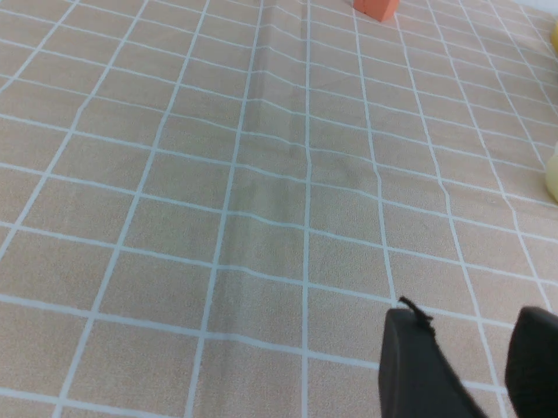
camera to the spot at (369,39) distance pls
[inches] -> 20 inches
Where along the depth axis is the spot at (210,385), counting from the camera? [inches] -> 8 inches
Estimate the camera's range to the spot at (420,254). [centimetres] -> 31 centimetres
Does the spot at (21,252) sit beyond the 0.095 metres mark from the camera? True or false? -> true
